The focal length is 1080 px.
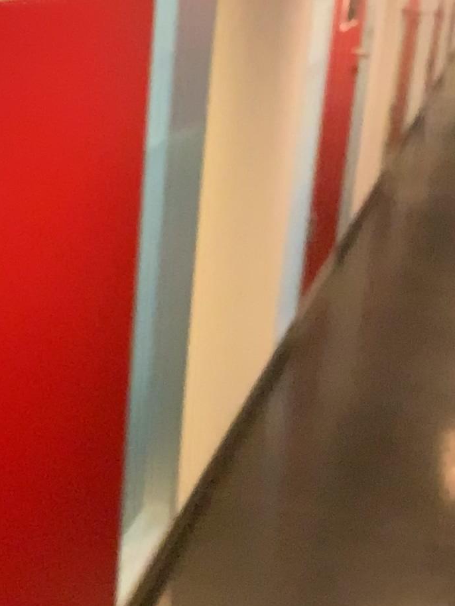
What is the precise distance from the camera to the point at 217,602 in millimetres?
2661

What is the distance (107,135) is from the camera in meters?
1.84

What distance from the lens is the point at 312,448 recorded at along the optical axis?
3.51m

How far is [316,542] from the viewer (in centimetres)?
295

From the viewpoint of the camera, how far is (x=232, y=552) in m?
2.88

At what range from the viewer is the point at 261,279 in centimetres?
341

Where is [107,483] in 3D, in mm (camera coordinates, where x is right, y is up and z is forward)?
(-242, -364, 2186)

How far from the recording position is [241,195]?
2939mm

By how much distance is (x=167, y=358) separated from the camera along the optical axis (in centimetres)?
276

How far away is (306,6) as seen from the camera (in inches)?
136

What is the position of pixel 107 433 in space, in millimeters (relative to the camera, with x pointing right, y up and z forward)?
(-236, -256, 2122)

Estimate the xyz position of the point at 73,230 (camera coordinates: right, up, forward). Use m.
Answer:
(-0.25, 0.12, 1.76)
